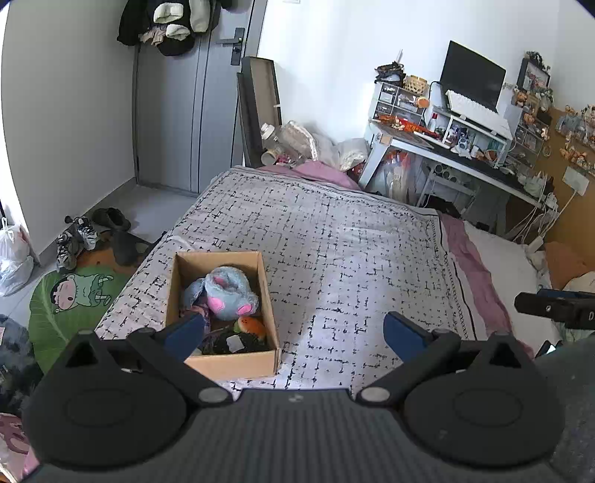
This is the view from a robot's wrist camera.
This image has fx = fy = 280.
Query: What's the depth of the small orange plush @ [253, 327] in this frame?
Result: That's 42.1 cm.
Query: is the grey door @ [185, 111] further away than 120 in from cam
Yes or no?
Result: no
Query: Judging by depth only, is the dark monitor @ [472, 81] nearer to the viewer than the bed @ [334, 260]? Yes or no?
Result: no
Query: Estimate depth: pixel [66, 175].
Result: That's 102.0 cm.
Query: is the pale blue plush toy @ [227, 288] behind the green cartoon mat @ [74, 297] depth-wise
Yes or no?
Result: no
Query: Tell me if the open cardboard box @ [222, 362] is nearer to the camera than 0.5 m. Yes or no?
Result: yes
